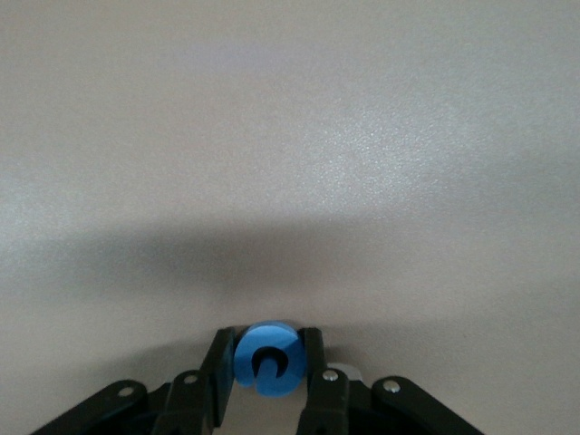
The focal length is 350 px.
Based on this photo, what's the distance between the surface at (378, 169) and the surface at (34, 275)? [m] Just the number.
0.158
The surface at (111, 227) is how far from the surface at (561, 294)? [m] Just the number.
0.199
The surface at (378, 169) — depth? [m] Just the number.
0.150
